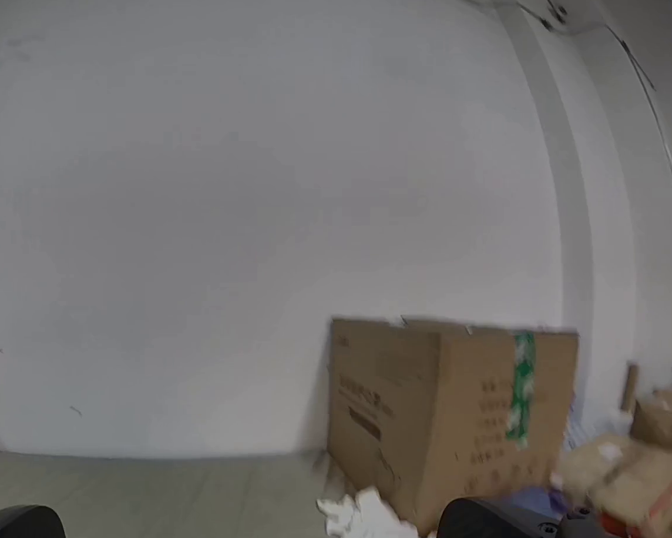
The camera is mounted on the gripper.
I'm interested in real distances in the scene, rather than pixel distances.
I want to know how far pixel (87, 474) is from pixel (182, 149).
Roughly 1138 millimeters
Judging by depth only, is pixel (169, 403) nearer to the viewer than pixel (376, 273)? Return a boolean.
True
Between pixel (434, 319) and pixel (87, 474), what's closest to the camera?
Pixel (87, 474)
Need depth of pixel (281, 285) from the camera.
Roughly 1121 millimeters
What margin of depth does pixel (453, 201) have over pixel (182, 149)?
Roughly 358 millimeters
